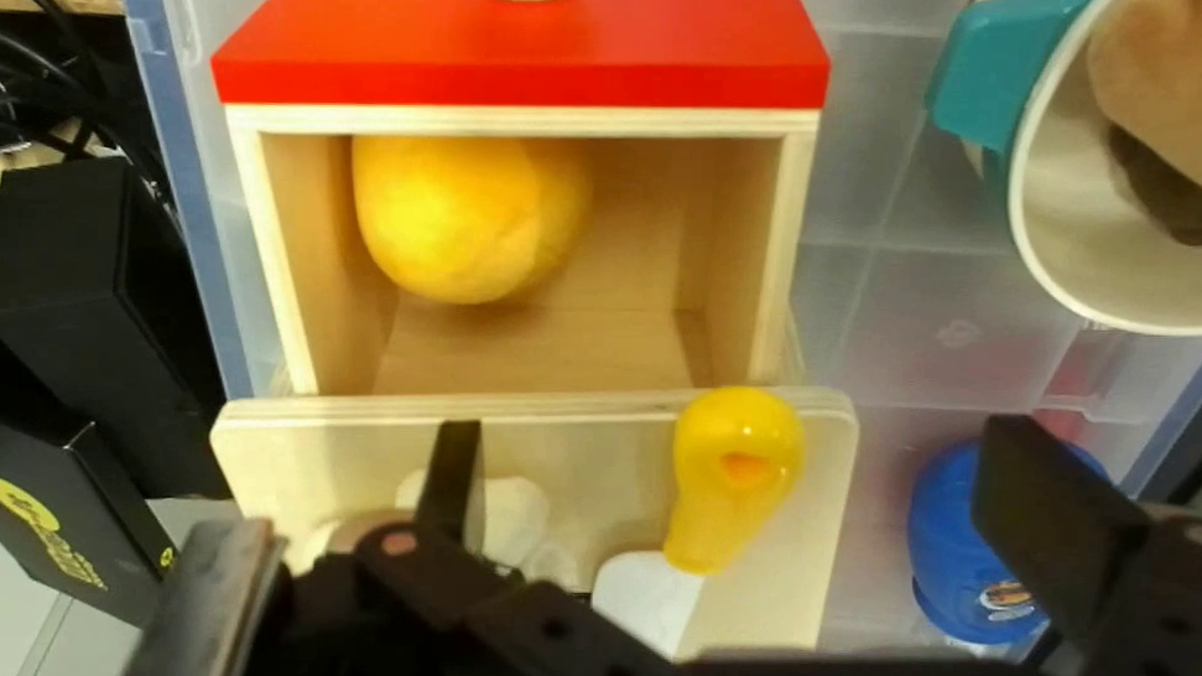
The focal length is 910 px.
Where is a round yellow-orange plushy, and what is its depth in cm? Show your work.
Location: (468, 217)
Edges: (356, 219), (588, 224)
Apparent size = sqrt((588 - 356)^2 + (224 - 219)^2) = 232 px
Actual size: about 5.8 cm
Depth = focal length * actual size / apparent size = 910 * 5.8 / 232 = 22.8 cm
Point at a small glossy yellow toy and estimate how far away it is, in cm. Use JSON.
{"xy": [733, 471], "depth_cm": 18.8}
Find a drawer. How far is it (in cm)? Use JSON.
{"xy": [649, 25], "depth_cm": 18.2}
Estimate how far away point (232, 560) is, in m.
0.105
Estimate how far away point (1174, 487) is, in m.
0.429
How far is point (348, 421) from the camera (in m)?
0.209
